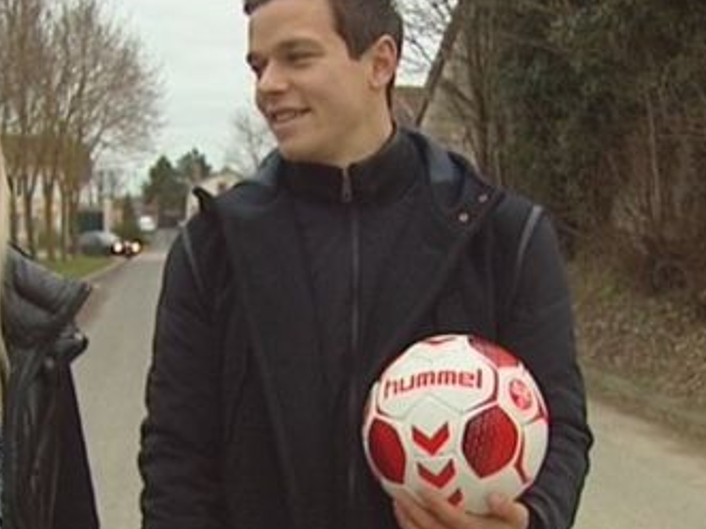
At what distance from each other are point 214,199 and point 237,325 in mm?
258

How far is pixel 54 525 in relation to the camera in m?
2.76

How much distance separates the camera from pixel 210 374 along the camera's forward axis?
8.68ft

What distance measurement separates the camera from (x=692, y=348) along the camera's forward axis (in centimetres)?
1686

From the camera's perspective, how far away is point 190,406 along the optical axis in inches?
103

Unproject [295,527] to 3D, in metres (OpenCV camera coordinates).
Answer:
(-0.10, 0.48, 2.54)

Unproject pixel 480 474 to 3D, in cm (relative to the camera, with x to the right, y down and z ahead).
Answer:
(22, 36, 243)

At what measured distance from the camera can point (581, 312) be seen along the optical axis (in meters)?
21.4

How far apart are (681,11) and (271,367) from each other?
56.9 ft

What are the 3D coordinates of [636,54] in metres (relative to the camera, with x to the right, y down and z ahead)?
(3.93, -2.92, 19.91)

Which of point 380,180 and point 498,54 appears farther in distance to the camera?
point 498,54

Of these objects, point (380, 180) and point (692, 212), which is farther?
point (692, 212)

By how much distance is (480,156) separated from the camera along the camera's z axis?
90.2 ft

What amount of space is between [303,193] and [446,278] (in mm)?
330

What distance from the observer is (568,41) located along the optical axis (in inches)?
806

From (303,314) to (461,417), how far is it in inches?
14.2

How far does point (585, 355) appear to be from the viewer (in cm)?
1911

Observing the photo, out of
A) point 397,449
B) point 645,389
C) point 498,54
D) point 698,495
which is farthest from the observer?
point 498,54

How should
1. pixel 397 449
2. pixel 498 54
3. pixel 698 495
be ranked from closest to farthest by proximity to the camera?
pixel 397 449 → pixel 698 495 → pixel 498 54

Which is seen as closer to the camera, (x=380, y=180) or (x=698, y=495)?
(x=380, y=180)

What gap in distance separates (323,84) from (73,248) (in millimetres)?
56234

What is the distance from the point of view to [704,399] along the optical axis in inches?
578

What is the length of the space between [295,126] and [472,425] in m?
0.66
